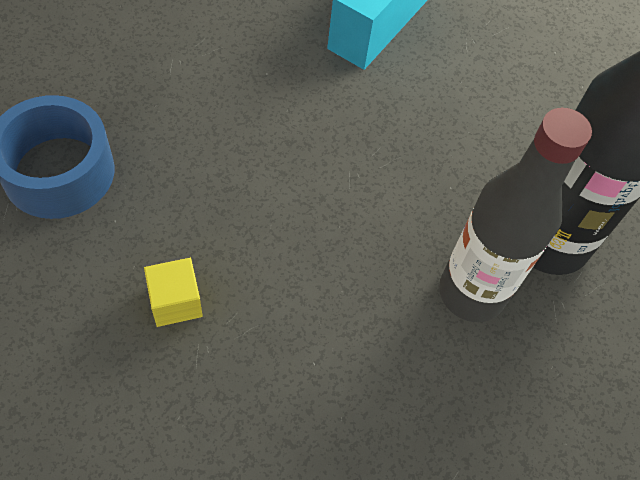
Question: Tell me how far into the scene the bottle at (513, 221) sits, measured from the camera.
Answer: 522 mm

Question: What depth does the camera see the spot at pixel (106, 145) at?
Answer: 662 mm

Question: How far would I have to move to get from the bottle at (513, 221) to the cube at (173, 292) in a straight line?
Answer: 265 mm

Question: So how far away from us is the spot at pixel (143, 279) in this picture?
Answer: 649 mm

Question: Nearer to camera: the cube at (173, 292), or the spot at pixel (353, 44)?
Answer: the cube at (173, 292)

